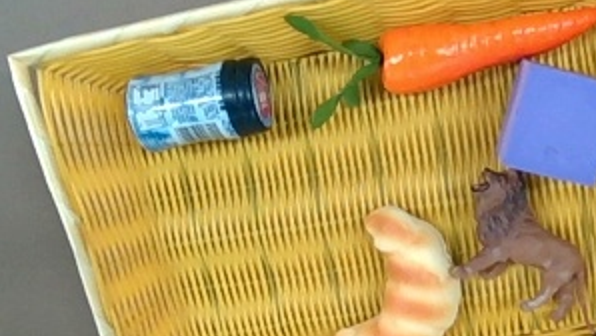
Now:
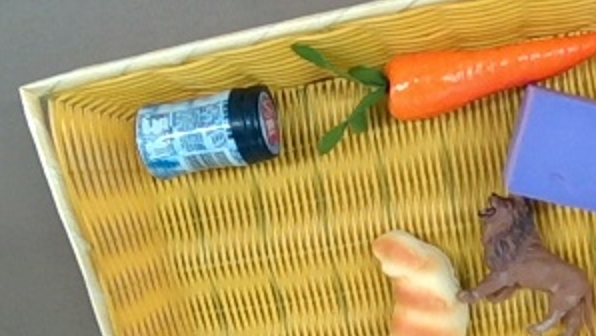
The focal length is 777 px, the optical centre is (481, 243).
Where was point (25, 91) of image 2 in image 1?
[13, 59]
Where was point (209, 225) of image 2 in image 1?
[199, 199]
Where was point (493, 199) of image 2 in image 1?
[486, 173]
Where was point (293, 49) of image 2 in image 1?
[286, 19]
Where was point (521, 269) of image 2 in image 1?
[513, 244]
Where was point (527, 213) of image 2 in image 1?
[520, 187]
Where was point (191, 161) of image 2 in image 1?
[182, 133]
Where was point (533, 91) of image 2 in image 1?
[527, 65]
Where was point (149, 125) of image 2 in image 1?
[140, 95]
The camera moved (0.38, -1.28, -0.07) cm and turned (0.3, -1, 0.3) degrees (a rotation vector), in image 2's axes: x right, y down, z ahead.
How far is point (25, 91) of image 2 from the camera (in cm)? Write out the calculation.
In image 1: (13, 59)
Lens distortion: small
With the camera's turn undone = (13, 59) rotated by (-0.3, 1, -0.3) degrees = (31, 68)
Shift in y = 68 - 91 = -23 px
Pixels from centre = 68 - 243 = -175 px
Depth = (focal length * move down - pixels from centre * move ahead) / shift = (777 * (-1.28) - (-175) * (-0.07)) / (-23) = (-994.56 - 12.25) / (-23) = -1006.81 / (-23) = 43.8 cm
